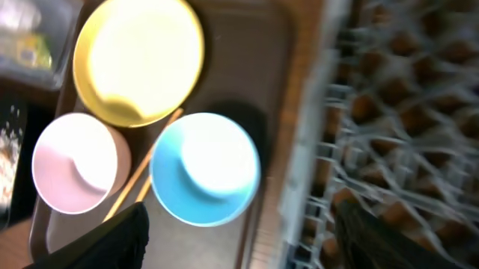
Q1. Is the cup at (82, 155) in the direction the gripper goes when it moves left in the camera image?
A1. yes

Q2. Would swinging the camera left bring the cup at (82, 155) closer to the middle of the image?
A2. yes

